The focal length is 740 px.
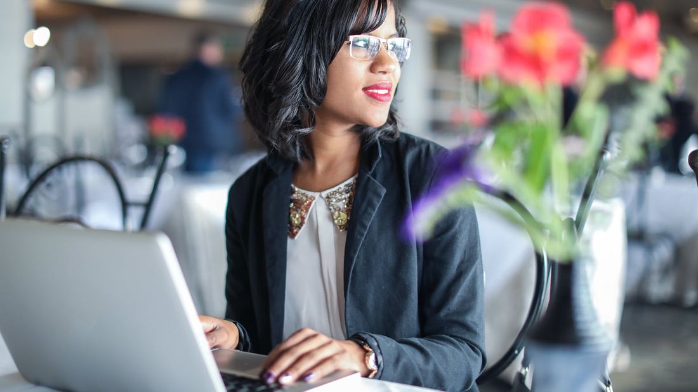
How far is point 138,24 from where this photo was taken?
13.8 meters

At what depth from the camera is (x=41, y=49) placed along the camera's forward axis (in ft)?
18.1

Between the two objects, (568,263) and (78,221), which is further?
(78,221)

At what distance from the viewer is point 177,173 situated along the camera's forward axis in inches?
189

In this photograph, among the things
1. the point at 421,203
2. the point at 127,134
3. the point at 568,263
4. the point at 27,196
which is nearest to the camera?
the point at 568,263

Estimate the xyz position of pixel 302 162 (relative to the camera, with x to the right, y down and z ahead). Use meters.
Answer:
(-0.08, -0.06, 1.36)

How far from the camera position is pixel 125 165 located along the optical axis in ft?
16.8

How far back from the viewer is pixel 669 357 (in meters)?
3.43

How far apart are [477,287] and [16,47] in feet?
22.7

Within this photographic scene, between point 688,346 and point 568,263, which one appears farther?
point 688,346

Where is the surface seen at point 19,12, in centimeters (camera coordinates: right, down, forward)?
(-313, -174, 703)

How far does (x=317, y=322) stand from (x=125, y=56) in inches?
545

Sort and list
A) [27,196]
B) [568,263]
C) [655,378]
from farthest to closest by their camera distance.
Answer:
1. [655,378]
2. [27,196]
3. [568,263]

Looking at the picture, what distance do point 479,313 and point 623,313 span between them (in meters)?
3.51

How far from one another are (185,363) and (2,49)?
7139 mm

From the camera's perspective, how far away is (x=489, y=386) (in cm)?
197

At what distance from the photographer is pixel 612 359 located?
3.06 meters

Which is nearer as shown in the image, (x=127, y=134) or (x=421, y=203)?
(x=421, y=203)

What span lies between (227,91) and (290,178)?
5.41 metres

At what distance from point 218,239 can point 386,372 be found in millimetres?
1938

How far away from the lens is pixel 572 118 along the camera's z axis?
0.58 meters

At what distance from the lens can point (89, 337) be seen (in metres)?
0.74

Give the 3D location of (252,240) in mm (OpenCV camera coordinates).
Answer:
(-170, 78, 1308)
